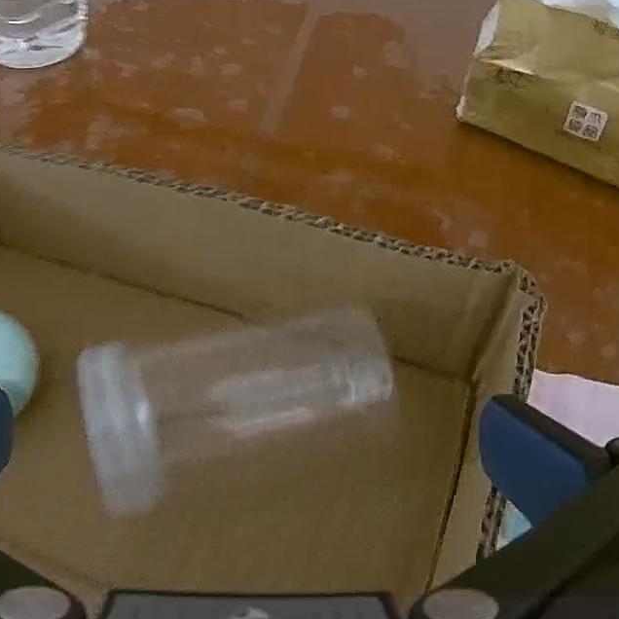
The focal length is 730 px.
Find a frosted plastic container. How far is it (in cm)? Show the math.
Position in the image: (163, 406)
Endpoints: (87, 435), (392, 381)
Span in the image = sqrt((392 - 87)^2 + (435 - 381)^2) = 310 px
Actual span: about 9.2 cm
Depth = focal length * actual span / span in the image = 730 * 9.2 / 310 = 21.7 cm
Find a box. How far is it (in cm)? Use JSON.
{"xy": [91, 252], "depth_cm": 27.5}
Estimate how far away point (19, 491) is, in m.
0.23
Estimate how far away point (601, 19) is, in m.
0.30
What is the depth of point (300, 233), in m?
0.23
